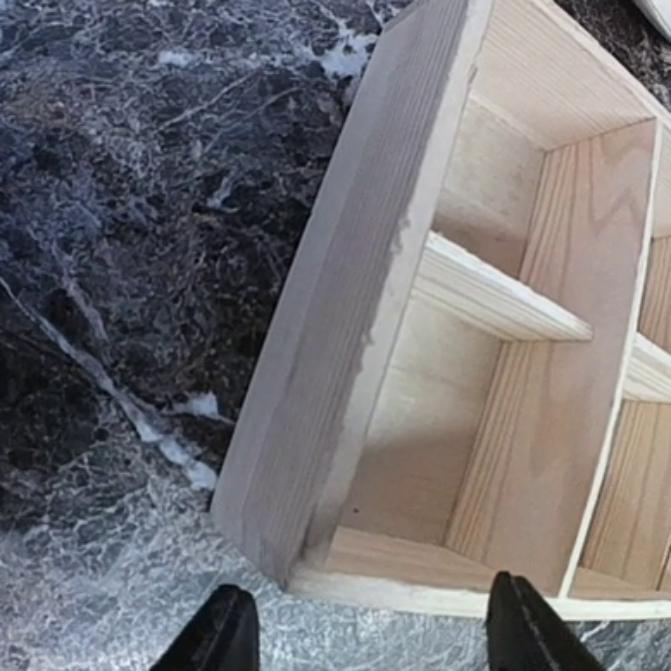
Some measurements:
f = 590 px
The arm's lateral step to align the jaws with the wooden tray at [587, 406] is 59mm to the right.
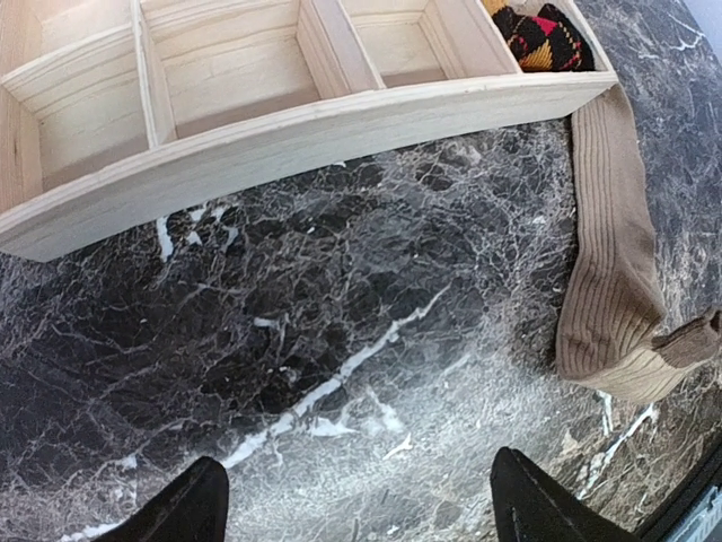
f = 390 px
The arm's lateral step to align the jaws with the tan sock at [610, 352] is 151mm to the right.
